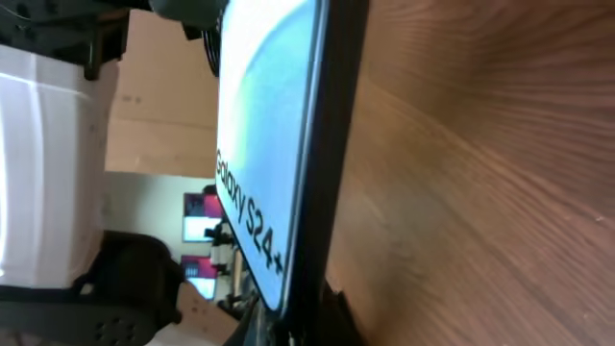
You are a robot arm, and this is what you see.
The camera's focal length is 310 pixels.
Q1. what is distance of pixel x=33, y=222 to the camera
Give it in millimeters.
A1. It's about 213 millimeters away.

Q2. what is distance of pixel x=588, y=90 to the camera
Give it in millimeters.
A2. It's about 213 millimeters away.

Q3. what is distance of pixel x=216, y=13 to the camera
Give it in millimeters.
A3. It's about 108 millimeters away.

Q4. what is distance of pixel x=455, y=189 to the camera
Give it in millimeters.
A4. It's about 327 millimeters away.

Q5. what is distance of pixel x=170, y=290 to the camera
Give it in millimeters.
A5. It's about 303 millimeters away.

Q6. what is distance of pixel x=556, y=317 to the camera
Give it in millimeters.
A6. It's about 221 millimeters away.

